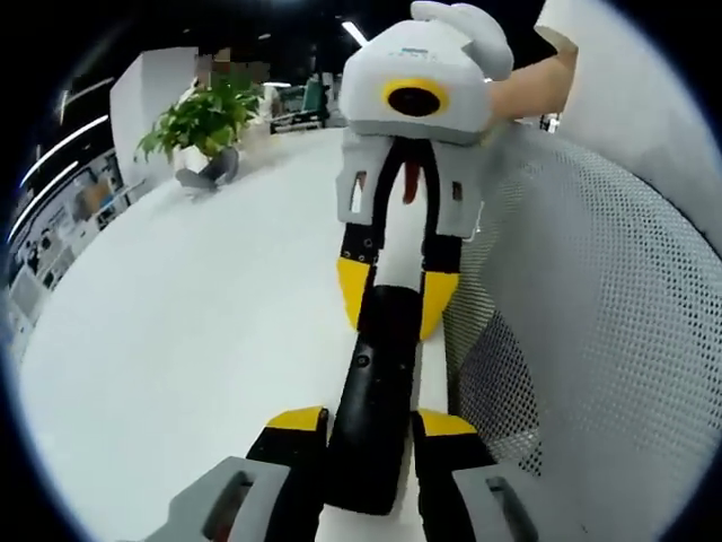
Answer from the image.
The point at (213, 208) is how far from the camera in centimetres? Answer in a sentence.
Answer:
It's roughly 34.1 cm from the lens.
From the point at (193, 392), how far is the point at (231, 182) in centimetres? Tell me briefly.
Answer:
Just about 50.7 cm.
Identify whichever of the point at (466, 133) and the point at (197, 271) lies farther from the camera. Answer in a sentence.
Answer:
The point at (197, 271) sits farther back.
